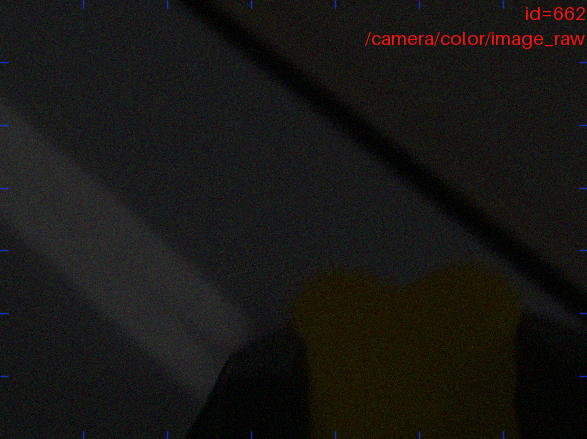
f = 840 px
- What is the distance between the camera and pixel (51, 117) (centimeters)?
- It's about 14.7cm away.
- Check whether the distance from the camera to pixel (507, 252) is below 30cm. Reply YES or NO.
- YES.
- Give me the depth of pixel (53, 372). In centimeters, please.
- 13.1cm.
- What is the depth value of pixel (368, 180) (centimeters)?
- Around 13.9cm.
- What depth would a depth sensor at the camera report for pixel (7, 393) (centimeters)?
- 13.0cm or so.
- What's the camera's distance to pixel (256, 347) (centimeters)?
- I'd estimate 9.2cm.
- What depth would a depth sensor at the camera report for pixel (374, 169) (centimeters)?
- Looks like 13.9cm.
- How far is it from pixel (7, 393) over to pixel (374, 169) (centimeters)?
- approx 6.9cm
